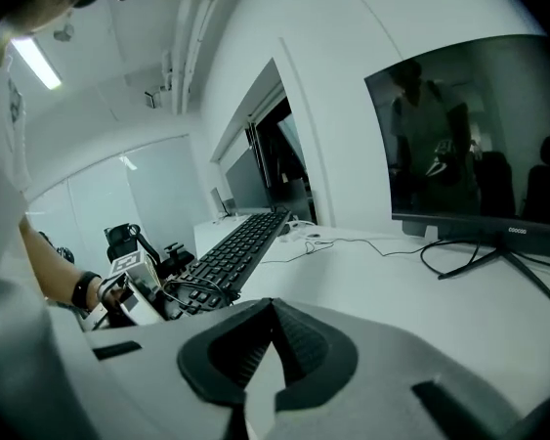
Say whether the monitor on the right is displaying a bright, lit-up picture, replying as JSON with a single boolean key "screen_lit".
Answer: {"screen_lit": false}
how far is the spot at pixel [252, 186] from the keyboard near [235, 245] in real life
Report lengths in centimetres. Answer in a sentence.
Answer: A straight line from the keyboard near [235, 245] to the spot at pixel [252, 186] would be 56.8 centimeters long.
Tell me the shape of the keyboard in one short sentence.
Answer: The keyboard is a long, thin rectangle.
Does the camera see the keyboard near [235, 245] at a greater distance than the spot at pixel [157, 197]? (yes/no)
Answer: no
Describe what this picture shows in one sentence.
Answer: A wide-angle view over a gripper shows a white office desk with a dark monitor and a black keyboard held up at an angle, while a person's arm with a black wristband reaches in from the left.
